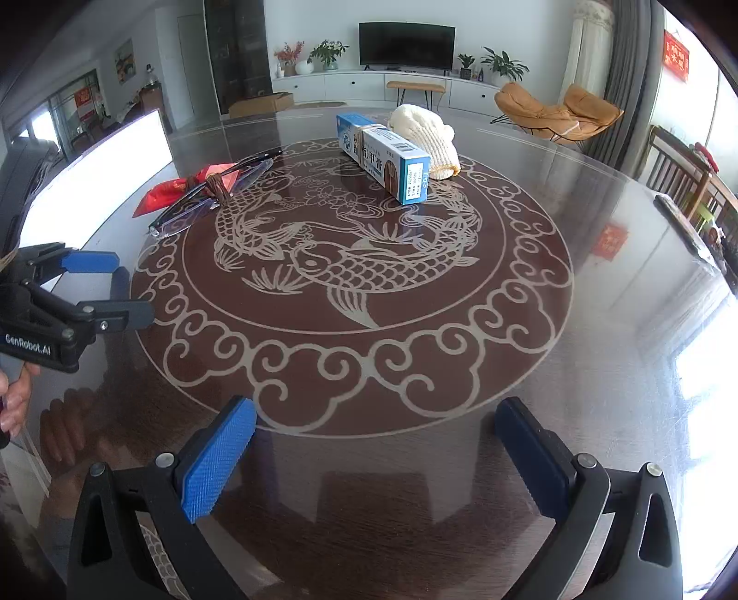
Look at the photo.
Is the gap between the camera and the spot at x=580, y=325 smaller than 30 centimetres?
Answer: yes
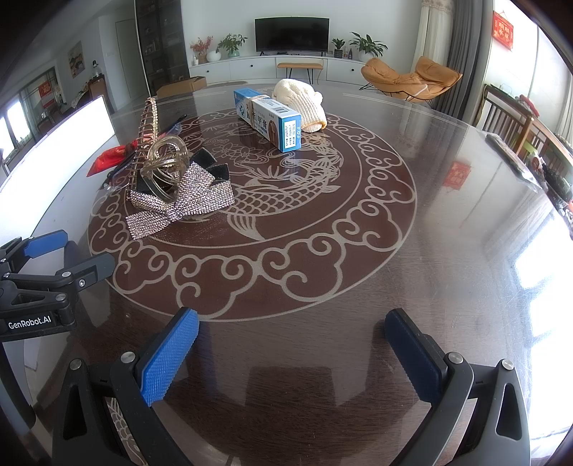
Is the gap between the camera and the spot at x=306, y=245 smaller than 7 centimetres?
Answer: no
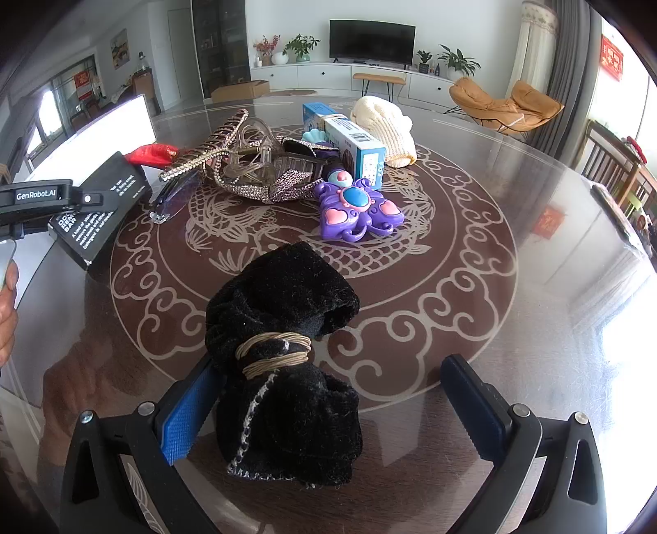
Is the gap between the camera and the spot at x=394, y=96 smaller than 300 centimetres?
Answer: yes
